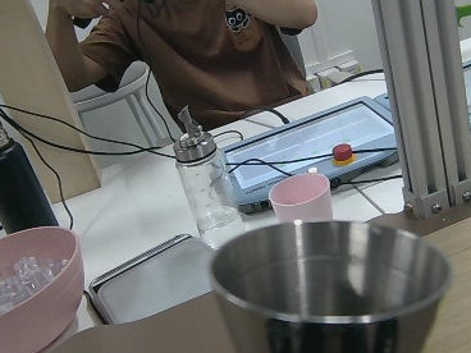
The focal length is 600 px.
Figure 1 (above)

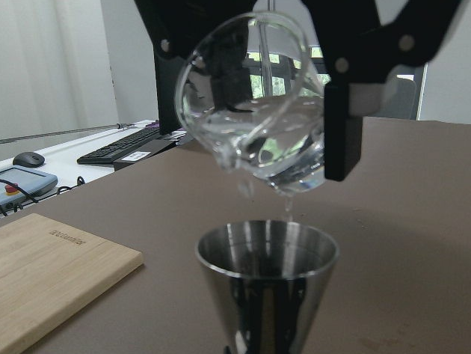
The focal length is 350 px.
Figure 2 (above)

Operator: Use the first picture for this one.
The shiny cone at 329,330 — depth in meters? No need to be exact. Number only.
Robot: 0.15
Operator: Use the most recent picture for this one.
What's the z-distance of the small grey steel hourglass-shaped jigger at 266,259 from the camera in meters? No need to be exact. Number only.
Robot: 0.14
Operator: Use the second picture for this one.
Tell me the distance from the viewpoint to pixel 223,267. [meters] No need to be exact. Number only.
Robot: 0.13
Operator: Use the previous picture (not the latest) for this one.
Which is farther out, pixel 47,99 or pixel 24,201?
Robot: pixel 47,99
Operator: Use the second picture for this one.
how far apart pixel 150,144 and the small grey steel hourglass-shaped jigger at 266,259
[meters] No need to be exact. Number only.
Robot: 1.03
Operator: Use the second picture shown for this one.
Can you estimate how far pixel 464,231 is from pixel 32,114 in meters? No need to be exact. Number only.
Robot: 2.76
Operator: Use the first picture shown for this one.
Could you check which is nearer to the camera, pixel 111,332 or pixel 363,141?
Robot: pixel 111,332
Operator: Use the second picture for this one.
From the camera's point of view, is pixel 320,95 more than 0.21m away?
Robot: No.
